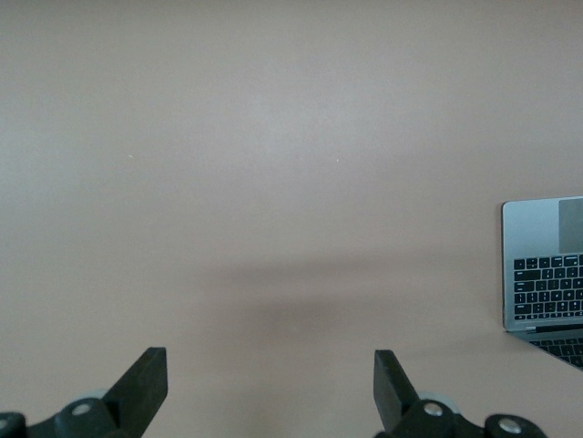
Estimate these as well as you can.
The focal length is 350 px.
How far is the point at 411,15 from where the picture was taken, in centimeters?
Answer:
Around 52.5 cm.
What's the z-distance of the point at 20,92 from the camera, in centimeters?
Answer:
56.1 cm or so.
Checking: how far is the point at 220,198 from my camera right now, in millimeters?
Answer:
Approximately 568 mm.
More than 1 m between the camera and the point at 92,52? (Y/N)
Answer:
N
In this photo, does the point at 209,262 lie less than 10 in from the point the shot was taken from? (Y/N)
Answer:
N
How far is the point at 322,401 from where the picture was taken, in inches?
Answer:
Around 23.6 in.
